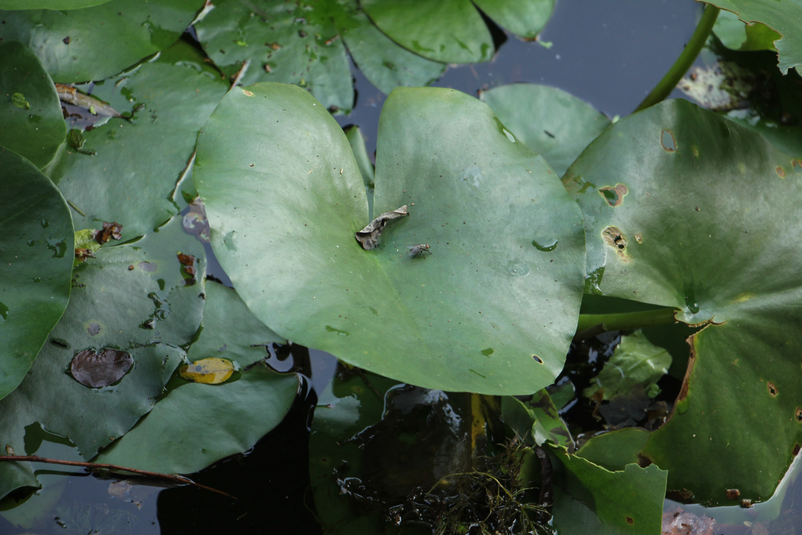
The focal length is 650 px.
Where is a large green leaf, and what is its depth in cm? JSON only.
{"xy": [386, 289], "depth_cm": 36.2}
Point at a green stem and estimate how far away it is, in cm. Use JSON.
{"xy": [622, 321], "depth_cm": 46.5}
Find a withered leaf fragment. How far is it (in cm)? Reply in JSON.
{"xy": [84, 101], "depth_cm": 47.7}
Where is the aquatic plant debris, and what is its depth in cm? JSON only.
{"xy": [100, 366], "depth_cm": 41.4}
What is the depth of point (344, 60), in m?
0.528
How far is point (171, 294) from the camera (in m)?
0.439
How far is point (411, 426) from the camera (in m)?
0.436
